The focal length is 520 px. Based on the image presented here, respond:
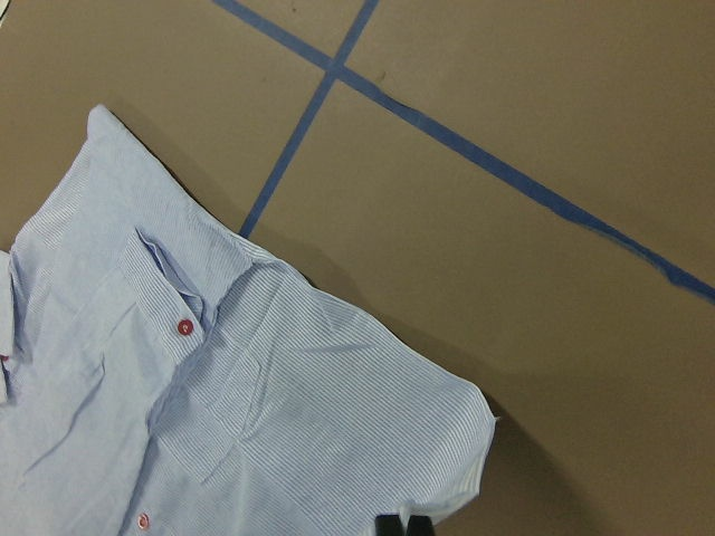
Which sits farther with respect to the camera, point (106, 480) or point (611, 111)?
point (106, 480)

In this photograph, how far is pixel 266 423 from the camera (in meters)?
0.384

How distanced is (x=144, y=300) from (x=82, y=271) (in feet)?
0.286

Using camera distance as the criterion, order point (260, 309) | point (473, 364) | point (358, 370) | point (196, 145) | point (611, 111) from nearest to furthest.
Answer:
point (611, 111) < point (473, 364) < point (358, 370) < point (260, 309) < point (196, 145)

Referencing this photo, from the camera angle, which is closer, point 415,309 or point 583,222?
point 583,222

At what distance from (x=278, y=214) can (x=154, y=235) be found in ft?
0.395

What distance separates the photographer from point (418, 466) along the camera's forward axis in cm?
33.5

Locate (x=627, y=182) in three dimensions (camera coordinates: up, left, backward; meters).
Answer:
(0.047, -0.150, -0.288)

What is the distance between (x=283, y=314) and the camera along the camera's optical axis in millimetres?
383

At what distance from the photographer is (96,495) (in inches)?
18.08

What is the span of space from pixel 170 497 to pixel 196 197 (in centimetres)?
24.9

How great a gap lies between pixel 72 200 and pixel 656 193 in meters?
0.480

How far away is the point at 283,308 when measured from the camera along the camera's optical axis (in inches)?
15.07

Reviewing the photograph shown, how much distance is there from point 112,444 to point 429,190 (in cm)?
35.3

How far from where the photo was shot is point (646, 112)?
0.285m

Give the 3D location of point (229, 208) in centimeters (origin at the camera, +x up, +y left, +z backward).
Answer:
(4.6, 10.3, -41.0)

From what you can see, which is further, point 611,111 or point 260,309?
point 260,309

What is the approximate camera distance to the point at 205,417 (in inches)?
16.15

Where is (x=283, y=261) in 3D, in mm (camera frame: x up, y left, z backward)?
(3, 55, -378)

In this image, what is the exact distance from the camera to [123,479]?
0.445 m

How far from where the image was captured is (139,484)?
1.450 ft

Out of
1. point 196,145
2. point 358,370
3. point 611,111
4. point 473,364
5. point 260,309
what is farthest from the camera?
point 196,145

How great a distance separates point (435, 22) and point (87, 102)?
13.41 inches
